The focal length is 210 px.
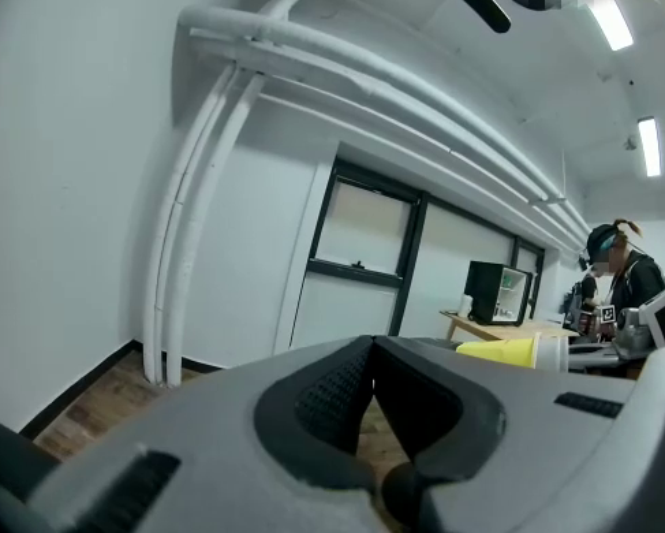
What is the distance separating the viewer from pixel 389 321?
74.19 inches

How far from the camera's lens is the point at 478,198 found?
1.579 meters

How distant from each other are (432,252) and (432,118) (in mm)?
1247

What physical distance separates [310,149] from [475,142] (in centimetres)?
121.3

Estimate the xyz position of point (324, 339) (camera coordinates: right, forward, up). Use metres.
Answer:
(-0.079, 1.784, -0.635)

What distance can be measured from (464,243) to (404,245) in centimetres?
79.1

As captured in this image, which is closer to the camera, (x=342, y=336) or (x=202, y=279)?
(x=202, y=279)

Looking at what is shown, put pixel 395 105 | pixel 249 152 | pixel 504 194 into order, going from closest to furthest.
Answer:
pixel 395 105, pixel 249 152, pixel 504 194

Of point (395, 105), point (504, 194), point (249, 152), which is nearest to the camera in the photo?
point (395, 105)

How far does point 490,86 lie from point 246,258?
300.6cm

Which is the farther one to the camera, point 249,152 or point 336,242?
point 336,242

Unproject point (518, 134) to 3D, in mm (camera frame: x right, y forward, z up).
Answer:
(2196, 1532, 1544)

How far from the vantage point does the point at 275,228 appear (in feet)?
4.236

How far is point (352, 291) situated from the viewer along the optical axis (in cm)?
177.1

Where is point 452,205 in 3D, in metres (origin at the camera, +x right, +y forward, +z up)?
(1.242, 1.837, 0.616)

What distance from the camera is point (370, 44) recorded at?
1112 mm

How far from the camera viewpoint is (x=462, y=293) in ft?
6.644

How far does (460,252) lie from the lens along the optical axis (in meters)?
1.959

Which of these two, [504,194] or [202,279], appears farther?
[504,194]

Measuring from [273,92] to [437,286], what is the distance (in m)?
2.233

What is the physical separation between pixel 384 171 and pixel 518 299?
5.361 ft

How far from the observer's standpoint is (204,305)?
1.266 metres

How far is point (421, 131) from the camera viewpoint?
113.5 centimetres
